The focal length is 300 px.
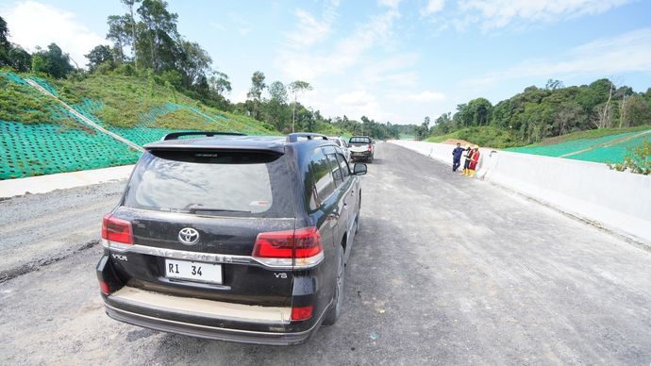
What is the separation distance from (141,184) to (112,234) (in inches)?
17.0

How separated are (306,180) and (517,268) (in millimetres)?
3764

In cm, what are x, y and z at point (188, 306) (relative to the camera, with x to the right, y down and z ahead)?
(-100, 89, 216)

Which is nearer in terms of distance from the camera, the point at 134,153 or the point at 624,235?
the point at 624,235

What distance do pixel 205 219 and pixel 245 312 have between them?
718 mm

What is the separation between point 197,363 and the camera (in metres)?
2.40

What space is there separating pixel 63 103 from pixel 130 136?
16.3 feet

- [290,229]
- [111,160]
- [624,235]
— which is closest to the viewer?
[290,229]

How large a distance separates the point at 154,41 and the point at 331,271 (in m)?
74.8

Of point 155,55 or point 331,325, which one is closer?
point 331,325

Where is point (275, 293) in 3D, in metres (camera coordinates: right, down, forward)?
(-0.35, 0.78, 2.10)

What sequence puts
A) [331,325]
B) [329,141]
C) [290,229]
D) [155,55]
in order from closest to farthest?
[290,229] < [331,325] < [329,141] < [155,55]

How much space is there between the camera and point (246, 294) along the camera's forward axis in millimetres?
2121

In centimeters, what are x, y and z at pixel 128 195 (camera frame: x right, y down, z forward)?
(-157, 10, 237)

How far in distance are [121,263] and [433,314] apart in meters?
2.96

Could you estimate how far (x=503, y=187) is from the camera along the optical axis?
11.4 m

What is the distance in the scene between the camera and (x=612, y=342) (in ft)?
9.13

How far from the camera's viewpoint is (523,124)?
78.7m

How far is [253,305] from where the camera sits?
7.11ft

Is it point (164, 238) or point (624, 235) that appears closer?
point (164, 238)

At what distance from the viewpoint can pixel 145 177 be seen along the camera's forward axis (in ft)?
7.84

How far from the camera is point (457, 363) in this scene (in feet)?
8.13

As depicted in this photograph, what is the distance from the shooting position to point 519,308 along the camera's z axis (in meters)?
3.30
